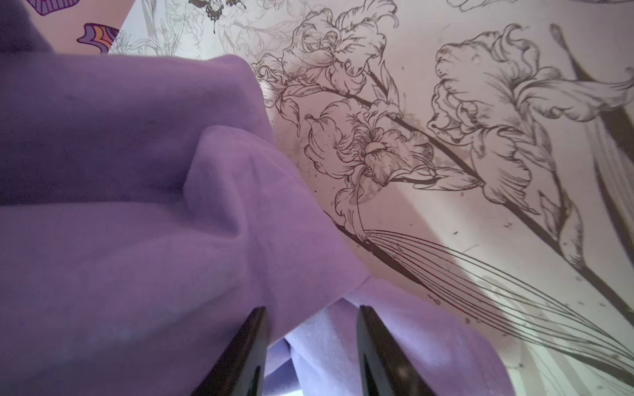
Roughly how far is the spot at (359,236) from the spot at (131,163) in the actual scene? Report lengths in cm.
about 15.6 centimeters
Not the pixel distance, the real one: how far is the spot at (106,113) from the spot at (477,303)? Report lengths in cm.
about 23.5 centimeters
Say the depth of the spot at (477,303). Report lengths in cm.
about 15.2 centimeters
